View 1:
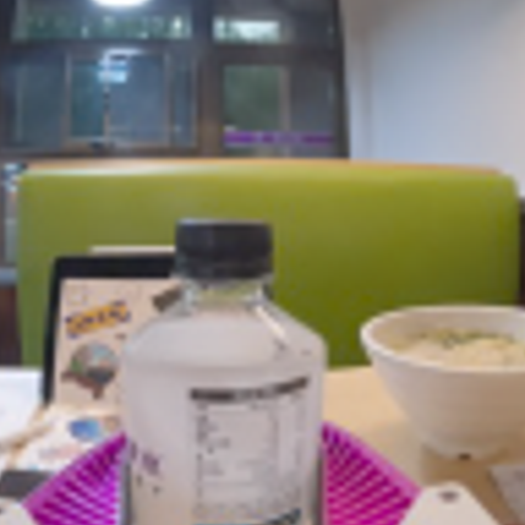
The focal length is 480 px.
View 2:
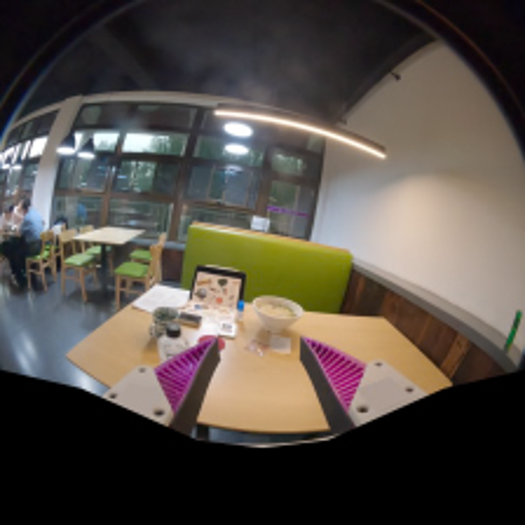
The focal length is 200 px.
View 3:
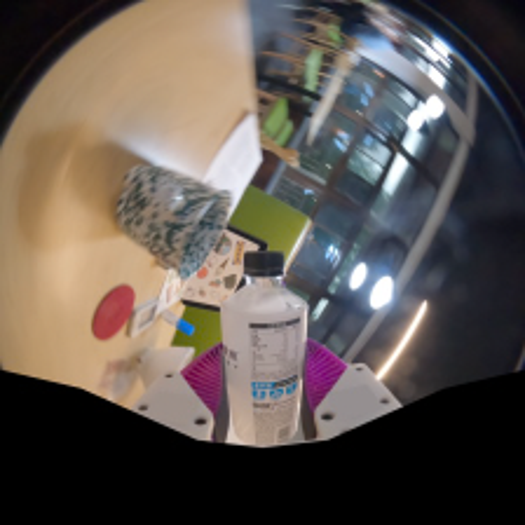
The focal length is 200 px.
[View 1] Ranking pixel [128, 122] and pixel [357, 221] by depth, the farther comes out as pixel [128, 122].
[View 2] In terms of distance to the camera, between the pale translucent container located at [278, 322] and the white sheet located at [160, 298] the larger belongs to the white sheet.
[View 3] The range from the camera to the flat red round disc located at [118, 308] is 0.22 metres.
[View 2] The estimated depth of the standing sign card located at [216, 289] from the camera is 0.93 metres.
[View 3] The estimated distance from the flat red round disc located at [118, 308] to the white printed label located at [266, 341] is 0.23 metres.
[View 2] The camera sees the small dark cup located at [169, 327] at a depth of 0.35 metres.
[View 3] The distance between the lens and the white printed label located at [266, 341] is 0.10 metres.
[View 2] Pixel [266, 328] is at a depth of 0.77 metres.
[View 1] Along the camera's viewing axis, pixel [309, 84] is 3.13 metres out.
